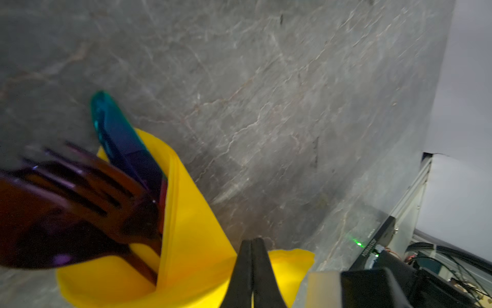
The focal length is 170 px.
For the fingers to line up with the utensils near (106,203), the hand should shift six centimetres left.
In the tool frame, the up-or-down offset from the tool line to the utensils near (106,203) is four centimetres up.
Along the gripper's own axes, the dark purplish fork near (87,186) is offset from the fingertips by six centimetres left, five centimetres up and one centimetre back.
